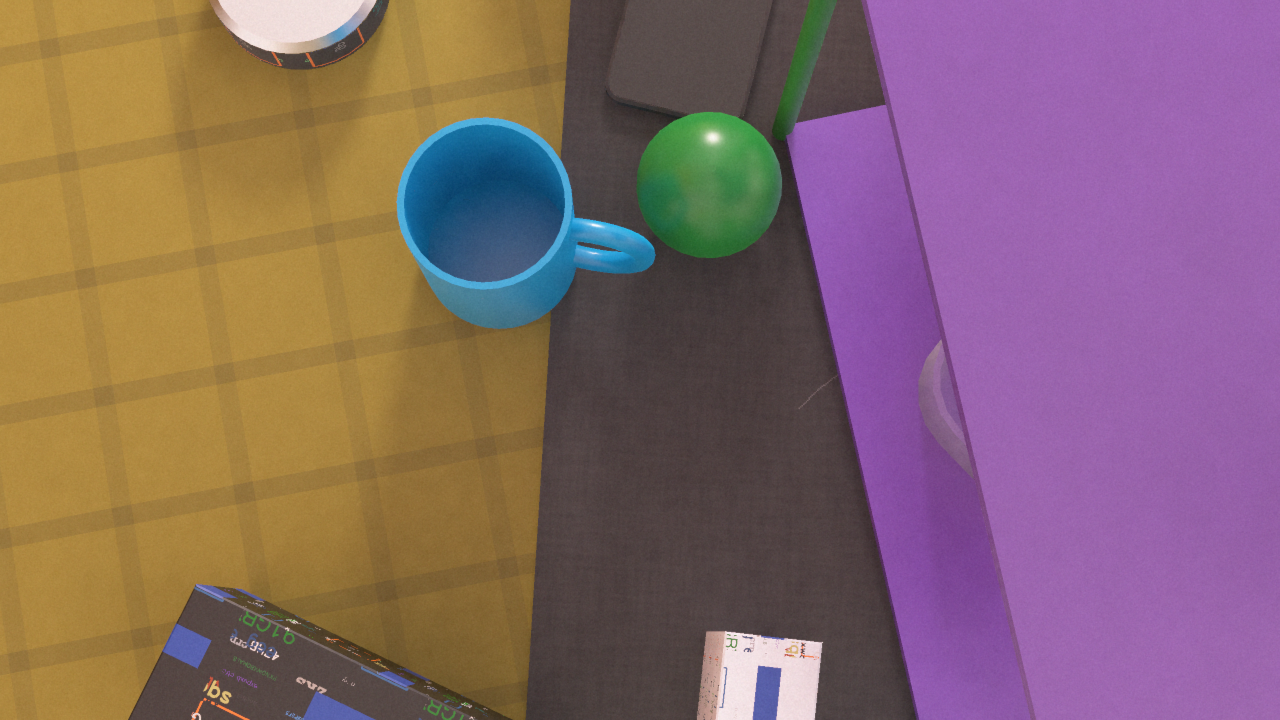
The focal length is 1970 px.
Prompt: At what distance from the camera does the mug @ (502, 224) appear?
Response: roughly 927 mm

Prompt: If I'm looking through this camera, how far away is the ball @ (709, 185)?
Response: roughly 867 mm

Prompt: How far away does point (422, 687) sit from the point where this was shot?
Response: roughly 834 mm

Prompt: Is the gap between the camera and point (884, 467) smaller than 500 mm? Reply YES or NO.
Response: NO

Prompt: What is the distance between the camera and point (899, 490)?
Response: roughly 907 mm

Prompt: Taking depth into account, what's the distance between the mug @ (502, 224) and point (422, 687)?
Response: roughly 225 mm

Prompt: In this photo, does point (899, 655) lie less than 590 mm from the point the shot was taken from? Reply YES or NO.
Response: NO

